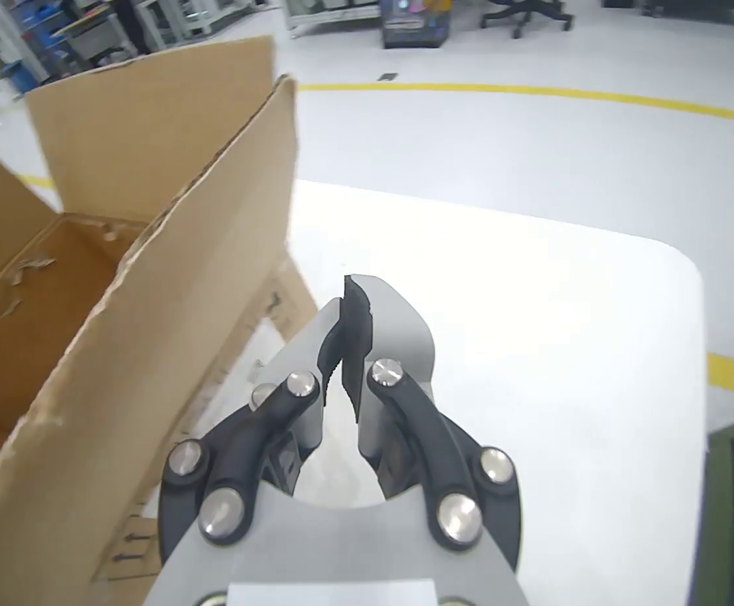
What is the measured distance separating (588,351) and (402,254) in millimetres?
223

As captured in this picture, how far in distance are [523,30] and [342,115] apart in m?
1.557

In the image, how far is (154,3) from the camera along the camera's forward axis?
3.495 m

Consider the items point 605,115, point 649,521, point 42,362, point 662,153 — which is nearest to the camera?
point 649,521

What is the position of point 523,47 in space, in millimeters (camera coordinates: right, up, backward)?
(1039, 1688, -2018)

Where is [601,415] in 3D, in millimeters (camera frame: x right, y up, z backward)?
(198, -96, -268)

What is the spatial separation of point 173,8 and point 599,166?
5.058 m

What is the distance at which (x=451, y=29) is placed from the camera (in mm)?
2376

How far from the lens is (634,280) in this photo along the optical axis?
329 millimetres

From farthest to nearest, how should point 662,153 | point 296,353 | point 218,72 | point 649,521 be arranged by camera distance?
point 662,153 → point 649,521 → point 218,72 → point 296,353

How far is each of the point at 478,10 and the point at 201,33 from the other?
11.276ft

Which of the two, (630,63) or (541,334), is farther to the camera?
(630,63)

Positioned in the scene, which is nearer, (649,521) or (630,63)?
(649,521)

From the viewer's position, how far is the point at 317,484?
0.274 meters

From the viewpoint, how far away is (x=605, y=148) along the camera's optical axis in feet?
4.460

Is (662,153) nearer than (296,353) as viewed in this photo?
No

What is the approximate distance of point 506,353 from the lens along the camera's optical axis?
312 millimetres

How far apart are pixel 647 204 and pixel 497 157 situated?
60.8 centimetres

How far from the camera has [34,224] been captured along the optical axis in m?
0.301

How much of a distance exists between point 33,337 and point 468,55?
105.05 inches

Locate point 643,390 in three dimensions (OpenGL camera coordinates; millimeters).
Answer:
(240, -77, -272)

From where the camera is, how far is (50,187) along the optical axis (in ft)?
6.945

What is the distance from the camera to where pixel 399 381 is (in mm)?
85
